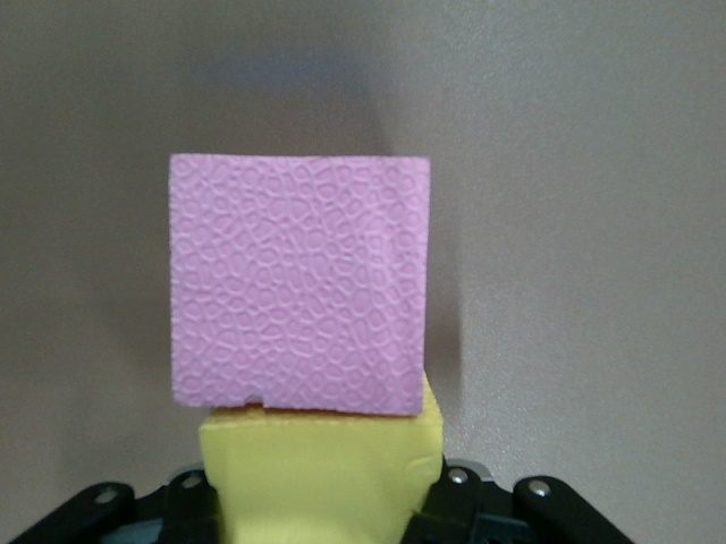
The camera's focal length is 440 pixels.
Prompt: I'm wondering whether the pink block seen at (298, 252) is less wide than 30 mm. True or false?
Response: false

Prompt: the depth at the yellow block seen at (298, 476)? Use mm. Tell me briefly.
Response: The distance between the lens and the yellow block seen at (298, 476) is 107 mm.

